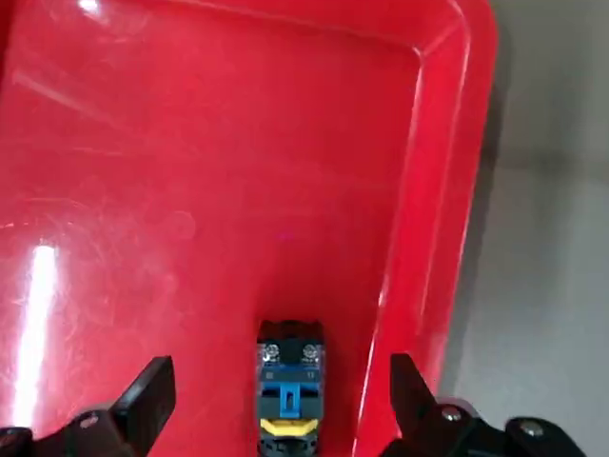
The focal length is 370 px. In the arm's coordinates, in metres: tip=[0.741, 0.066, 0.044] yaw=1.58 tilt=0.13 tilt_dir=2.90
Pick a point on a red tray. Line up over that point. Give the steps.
Red tray: at (223, 166)
Where the gripper would land: (285, 359)
Offset right in the image ≈ -0.031 m
Offset up in the image ≈ 0.087 m
Image right, in the arm's axes = (cos(yaw), sin(yaw)) = (cos(1.58), sin(1.58)) = (-0.009, 1.000)
Image up, in the arm's axes = (-sin(yaw), cos(yaw)) = (-1.000, -0.009)
Move = offset right × image right + offset up × image up = -0.031 × (-0.009, 1.000) + 0.087 × (-1.000, -0.009) = (-0.087, -0.032) m
Goal = tip + move = (0.741, 0.066) + (-0.087, -0.032) = (0.654, 0.034) m
Distance to move = √((-0.087)² + (-0.032)²) = 0.093 m
Already lined up (within 0.02 m)? 0.093 ≥ 0.02, so no
